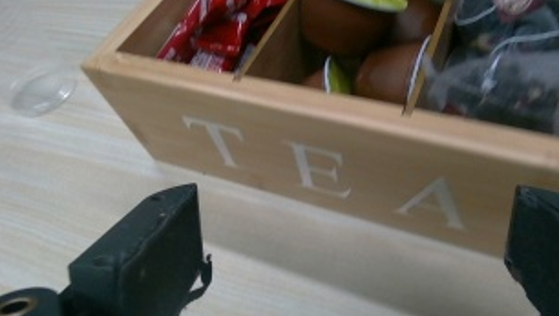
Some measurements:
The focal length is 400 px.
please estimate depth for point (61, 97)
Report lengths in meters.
0.298 m
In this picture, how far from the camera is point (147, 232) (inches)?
3.0 in
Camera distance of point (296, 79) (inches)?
8.1 in
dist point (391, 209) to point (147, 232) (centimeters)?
12.7 cm
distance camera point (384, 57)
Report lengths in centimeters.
18.4 cm
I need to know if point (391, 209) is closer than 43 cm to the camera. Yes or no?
yes
